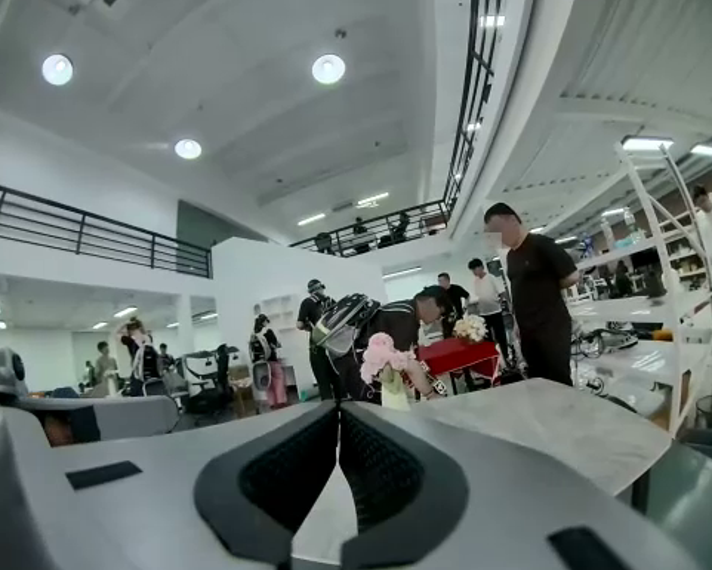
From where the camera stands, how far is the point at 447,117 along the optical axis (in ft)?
15.061

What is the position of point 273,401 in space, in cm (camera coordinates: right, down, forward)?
(-132.9, 190.4, 321.8)

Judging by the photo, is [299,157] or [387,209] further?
[387,209]

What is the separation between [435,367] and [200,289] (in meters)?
5.243

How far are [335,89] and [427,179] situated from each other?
14.243ft

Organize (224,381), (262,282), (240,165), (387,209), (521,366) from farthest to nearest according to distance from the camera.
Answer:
(387,209), (240,165), (262,282), (224,381), (521,366)

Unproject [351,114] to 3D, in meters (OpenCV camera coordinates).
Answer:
(-0.058, -4.467, 5.059)

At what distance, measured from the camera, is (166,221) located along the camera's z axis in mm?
4212

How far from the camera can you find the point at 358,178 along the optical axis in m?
7.652

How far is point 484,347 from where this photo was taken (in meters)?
1.650

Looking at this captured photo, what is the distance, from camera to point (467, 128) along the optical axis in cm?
319.3

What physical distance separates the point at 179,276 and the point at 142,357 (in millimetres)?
2801

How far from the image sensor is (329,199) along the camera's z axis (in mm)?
8423

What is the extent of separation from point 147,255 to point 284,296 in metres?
3.172

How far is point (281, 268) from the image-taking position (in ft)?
14.845

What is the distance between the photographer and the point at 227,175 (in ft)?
19.396

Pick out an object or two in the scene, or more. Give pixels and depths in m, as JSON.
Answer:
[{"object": "flowers", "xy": [390, 356], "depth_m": 0.521}]

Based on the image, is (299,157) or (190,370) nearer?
(190,370)
